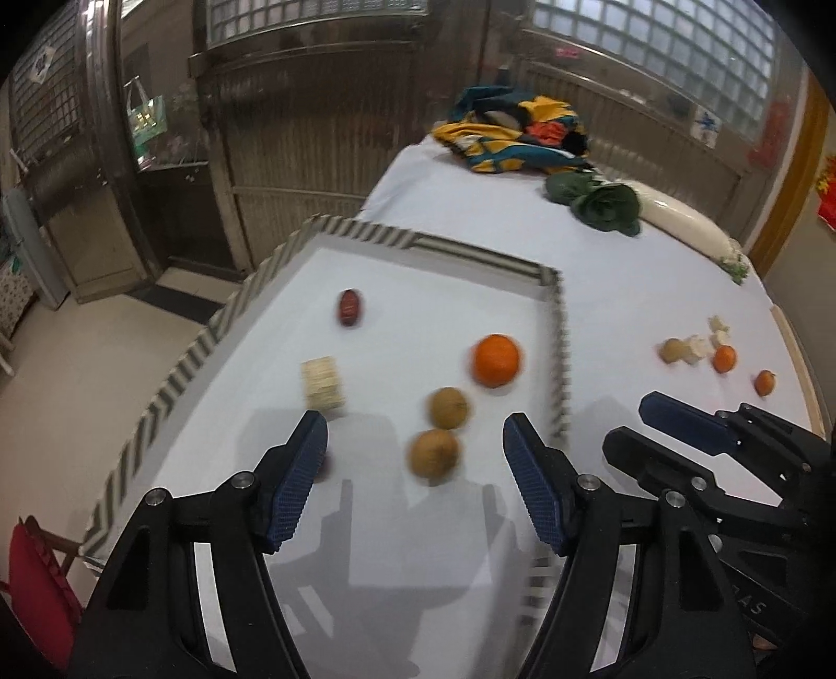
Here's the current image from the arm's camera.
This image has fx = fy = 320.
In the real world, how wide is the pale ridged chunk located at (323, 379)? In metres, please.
Looks like 0.021 metres.

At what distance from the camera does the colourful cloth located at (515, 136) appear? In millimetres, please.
I'd estimate 442 millimetres.

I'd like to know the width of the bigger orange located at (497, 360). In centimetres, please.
Something like 3.3 centimetres.

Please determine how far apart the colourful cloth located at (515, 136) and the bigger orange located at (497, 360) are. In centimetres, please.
Estimated: 44.9 centimetres.

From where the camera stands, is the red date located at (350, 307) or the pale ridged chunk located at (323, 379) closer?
Closer: the pale ridged chunk

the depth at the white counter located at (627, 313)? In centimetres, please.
Somewhere near 27.7 centimetres.

